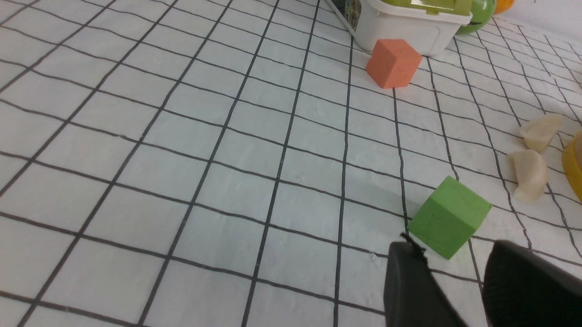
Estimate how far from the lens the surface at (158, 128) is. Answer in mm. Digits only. 287
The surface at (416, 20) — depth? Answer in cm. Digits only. 44
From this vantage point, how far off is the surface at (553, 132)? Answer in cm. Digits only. 40
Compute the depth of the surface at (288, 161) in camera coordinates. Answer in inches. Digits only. 12
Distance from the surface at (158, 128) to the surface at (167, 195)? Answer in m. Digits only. 0.06
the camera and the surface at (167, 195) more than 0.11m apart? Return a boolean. true
